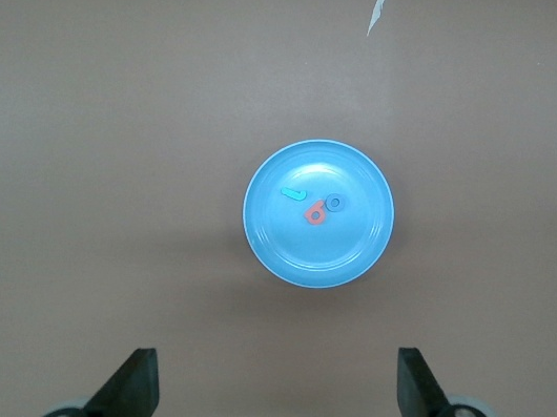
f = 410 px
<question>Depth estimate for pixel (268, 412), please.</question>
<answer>59.8 centimetres</answer>
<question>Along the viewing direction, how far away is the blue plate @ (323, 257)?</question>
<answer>55.6 centimetres</answer>
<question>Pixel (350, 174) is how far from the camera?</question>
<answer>53.8 centimetres</answer>
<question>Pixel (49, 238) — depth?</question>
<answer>57.9 centimetres</answer>
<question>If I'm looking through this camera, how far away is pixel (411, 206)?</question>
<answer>54.9 centimetres</answer>
